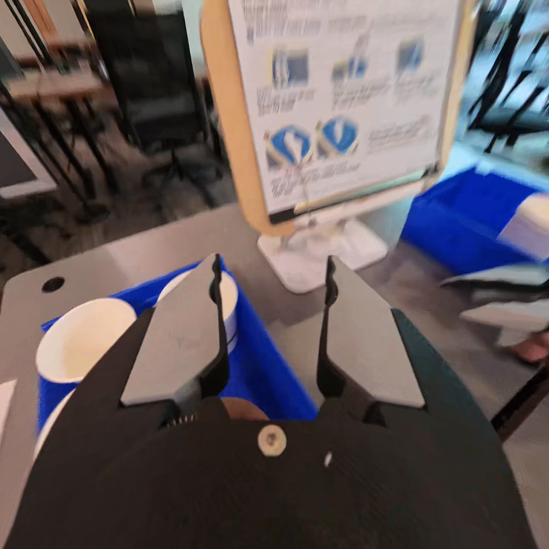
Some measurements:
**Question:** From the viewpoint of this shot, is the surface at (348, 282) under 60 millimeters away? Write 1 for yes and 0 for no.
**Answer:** 0

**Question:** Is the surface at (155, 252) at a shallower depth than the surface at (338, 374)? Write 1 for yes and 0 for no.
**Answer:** 0

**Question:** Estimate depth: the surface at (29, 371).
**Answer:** ~325 millimeters

